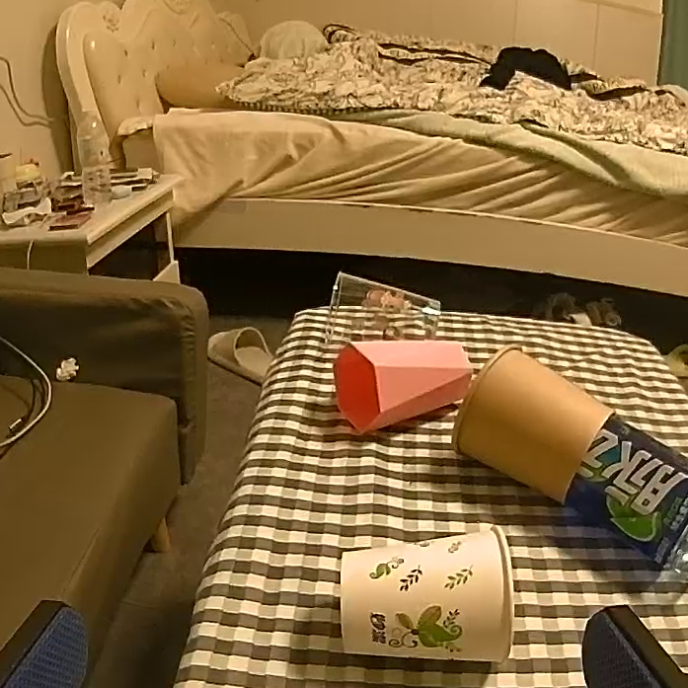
If the white printed paper cup at (440, 599) were picked up and set down at the blue packet, it would have traveled across the image to the right.
In this shot, the vertical image direction of the white printed paper cup at (440, 599) with respect to the blue packet is down.
In this photo, the way the blue packet must go, left or right, to reach the brown paper cup at (522, 417) is left.
The vertical direction in the picture that takes the brown paper cup at (522, 417) to the white printed paper cup at (440, 599) is down.
